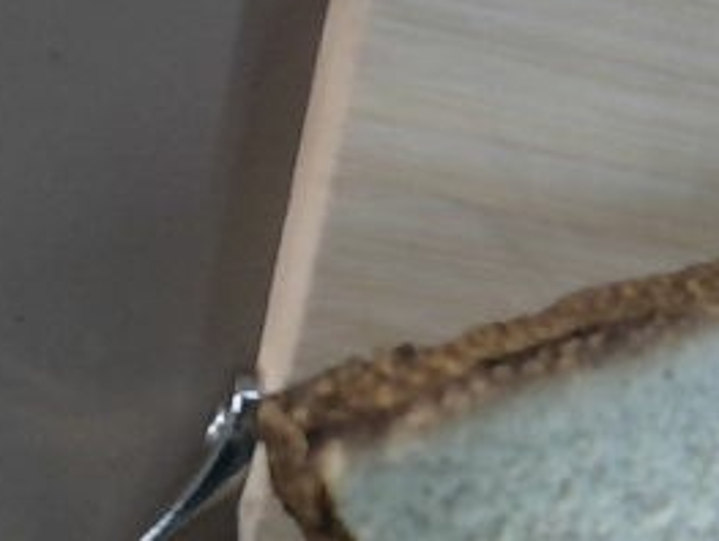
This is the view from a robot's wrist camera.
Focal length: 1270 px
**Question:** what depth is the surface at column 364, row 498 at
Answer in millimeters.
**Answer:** 126 mm

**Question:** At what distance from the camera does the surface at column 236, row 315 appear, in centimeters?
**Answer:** 17.1 cm

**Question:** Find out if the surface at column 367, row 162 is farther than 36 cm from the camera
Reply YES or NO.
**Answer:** NO

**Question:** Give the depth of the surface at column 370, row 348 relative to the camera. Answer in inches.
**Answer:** 6.5 in

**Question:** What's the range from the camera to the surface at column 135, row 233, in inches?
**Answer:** 6.5 in

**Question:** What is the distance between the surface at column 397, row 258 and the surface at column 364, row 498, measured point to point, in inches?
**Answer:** 1.8 in

